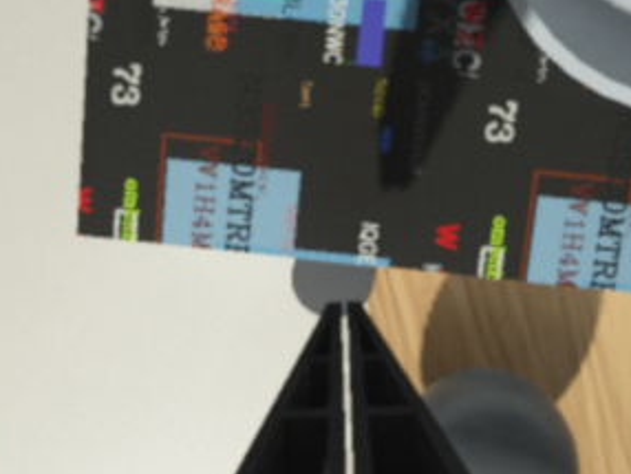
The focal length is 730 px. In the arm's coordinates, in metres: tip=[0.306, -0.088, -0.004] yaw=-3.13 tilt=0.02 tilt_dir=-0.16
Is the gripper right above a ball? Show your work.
Ball: pixel (510, 450)
Going straight down, the gripper lands at: (347, 254)
Error right in the image: about 0.035 m
Error up in the image: about -0.034 m
Image right, in the arm's axes = (cos(yaw), sin(yaw)) = (cos(-3.13), sin(-3.13)) = (-1.000, -0.012)
Image up, in the arm's axes = (-sin(yaw), cos(yaw)) = (0.012, -1.000)
Move = error right * image right + error up * image up = 0.035 * (-1.000, -0.012) + (-0.034) * (0.012, -1.000) = (-0.035, 0.034) m
New position = tip + move = (0.306, -0.088) + (-0.035, 0.034) = (0.271, -0.054) m
Distance to move = sqrt((-0.035)^2 + 0.034^2) = 0.049 m
Lined up (within 0.02 m)? 0.049 >= 0.02, so no
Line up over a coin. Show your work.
Coin: pixel (329, 283)
Going straight down, the gripper lands at: (347, 254)
Error right in the image: about -0.005 m
Error up in the image: about -0.008 m
Image right, in the arm's axes = (cos(yaw), sin(yaw)) = (cos(-3.13), sin(-3.13)) = (-1.000, -0.012)
Image up, in the arm's axes = (-sin(yaw), cos(yaw)) = (0.012, -1.000)
Move = error right * image right + error up * image up = -0.005 * (-1.000, -0.012) + (-0.008) * (0.012, -1.000) = (0.005, 0.008) m
New position = tip + move = (0.306, -0.088) + (0.005, 0.008) = (0.311, -0.080) m
Distance to move = sqrt(0.005^2 + 0.008^2) = 0.009 m
Lined up to begin with (within 0.02 m)? 0.009 < 0.02, so yes
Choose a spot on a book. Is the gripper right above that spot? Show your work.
Book: pixel (396, 49)
Going straight down, the gripper lands at: (347, 254)
Error right in the image: about 0.012 m
Error up in the image: about 0.053 m
Image right, in the arm's axes = (cos(yaw), sin(yaw)) = (cos(-3.13), sin(-3.13)) = (-1.000, -0.012)
Image up, in the arm's axes = (-sin(yaw), cos(yaw)) = (0.012, -1.000)
Move = error right * image right + error up * image up = 0.012 * (-1.000, -0.012) + 0.053 * (0.012, -1.000) = (-0.011, -0.053) m
New position = tip + move = (0.306, -0.088) + (-0.011, -0.053) = (0.295, -0.141) m
Distance to move = sqrt((-0.011)^2 + (-0.053)^2) = 0.054 m
Lined up (within 0.02 m)? 0.054 >= 0.02, so no
